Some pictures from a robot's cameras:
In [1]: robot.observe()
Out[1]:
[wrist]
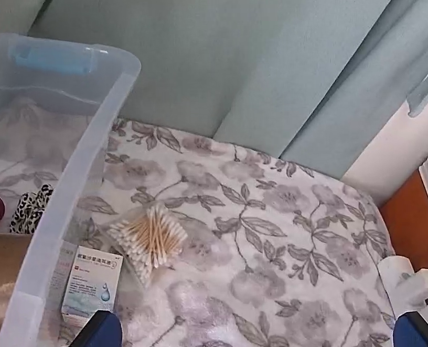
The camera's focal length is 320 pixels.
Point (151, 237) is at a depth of 321 mm.
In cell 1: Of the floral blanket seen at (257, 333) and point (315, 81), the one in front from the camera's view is the floral blanket seen at (257, 333).
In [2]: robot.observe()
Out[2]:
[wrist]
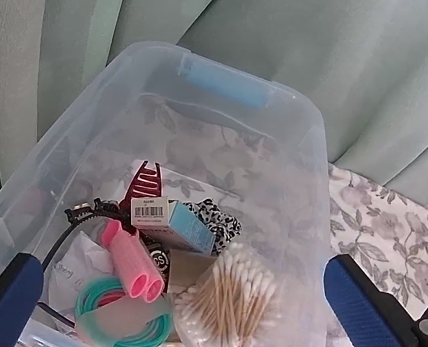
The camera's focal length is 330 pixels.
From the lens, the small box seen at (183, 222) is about 278 mm away.
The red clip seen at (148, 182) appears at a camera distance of 296 mm.
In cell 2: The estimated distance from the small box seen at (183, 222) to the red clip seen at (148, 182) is 51 mm.
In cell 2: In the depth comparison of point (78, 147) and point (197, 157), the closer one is point (78, 147).
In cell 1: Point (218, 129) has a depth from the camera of 471 mm.
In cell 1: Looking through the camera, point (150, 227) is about 331 mm away.
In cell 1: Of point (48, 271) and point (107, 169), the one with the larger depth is point (107, 169).
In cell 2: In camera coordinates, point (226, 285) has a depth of 211 mm.
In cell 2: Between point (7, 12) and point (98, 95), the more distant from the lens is point (98, 95).
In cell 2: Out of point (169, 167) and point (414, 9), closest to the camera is point (414, 9).
